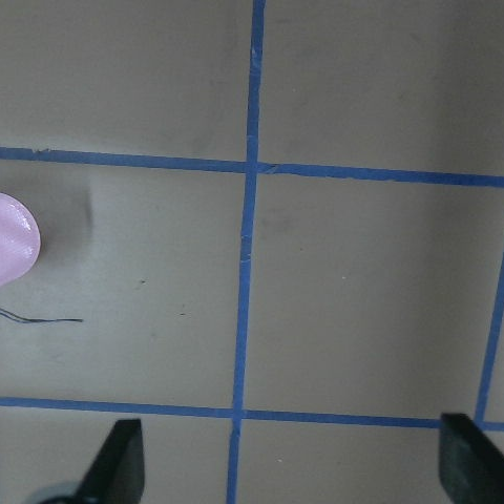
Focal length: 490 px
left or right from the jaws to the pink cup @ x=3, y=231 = left
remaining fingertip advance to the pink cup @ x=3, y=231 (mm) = 231
